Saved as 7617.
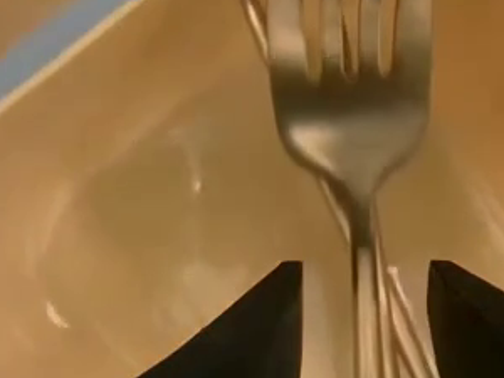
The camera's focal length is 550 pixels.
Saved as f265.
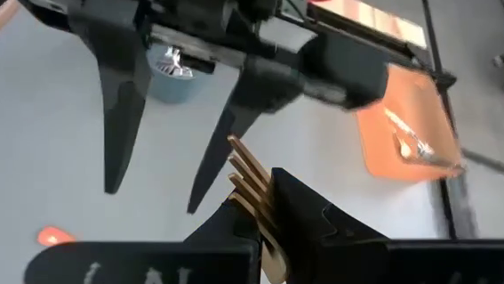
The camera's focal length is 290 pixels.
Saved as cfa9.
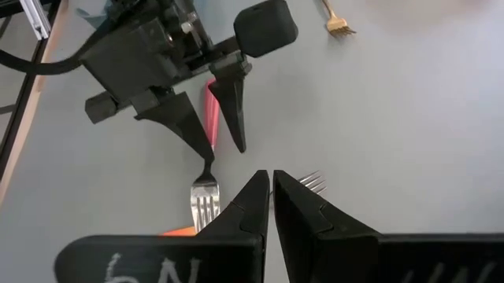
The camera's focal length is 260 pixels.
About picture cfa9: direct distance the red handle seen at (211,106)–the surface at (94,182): 154 mm
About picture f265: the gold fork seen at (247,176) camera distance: 95 mm
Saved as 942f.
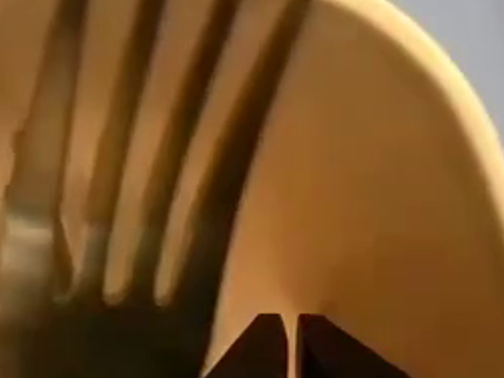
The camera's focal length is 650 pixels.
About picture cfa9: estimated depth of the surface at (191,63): 204 mm
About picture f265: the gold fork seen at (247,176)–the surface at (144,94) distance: 82 mm
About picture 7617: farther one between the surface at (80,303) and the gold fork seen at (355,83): the surface at (80,303)
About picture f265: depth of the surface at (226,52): 150 mm
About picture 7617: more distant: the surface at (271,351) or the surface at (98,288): the surface at (98,288)
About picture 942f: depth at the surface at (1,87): 116 mm
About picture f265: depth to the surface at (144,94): 146 mm
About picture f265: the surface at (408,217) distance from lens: 443 mm
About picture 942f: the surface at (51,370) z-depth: 123 mm
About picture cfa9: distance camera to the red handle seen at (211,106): 286 mm
